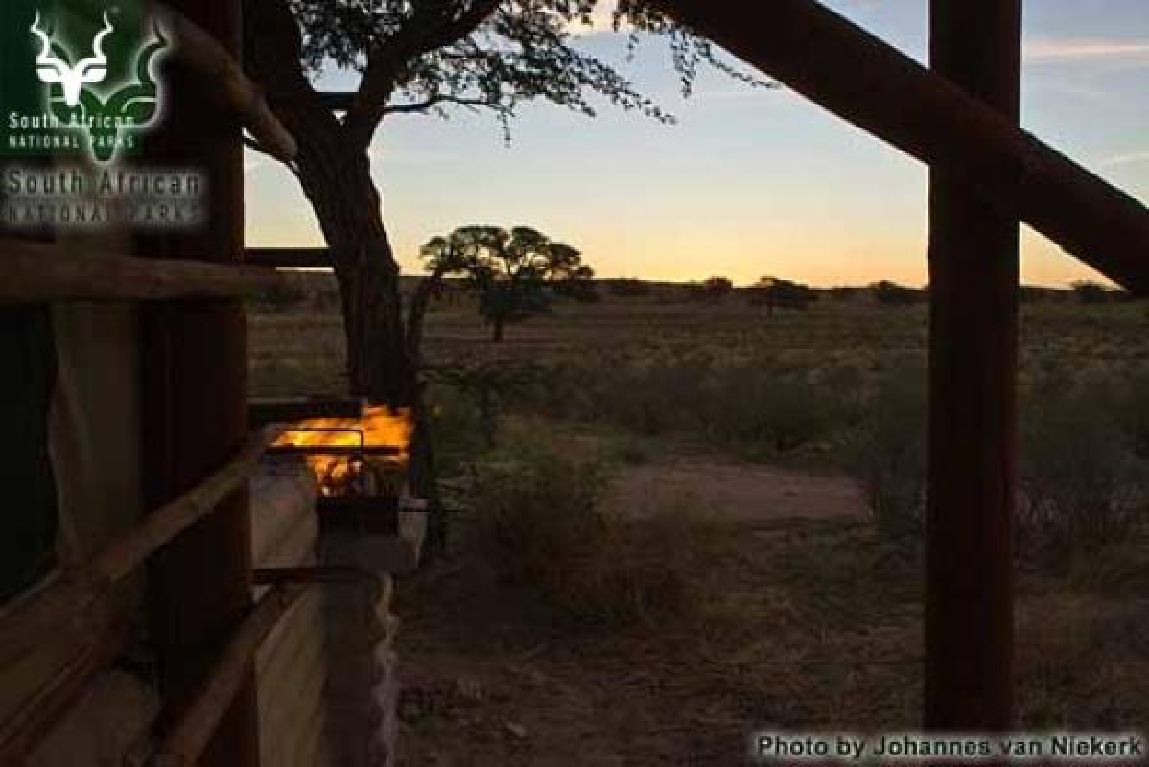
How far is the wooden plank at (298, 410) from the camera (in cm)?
367.2
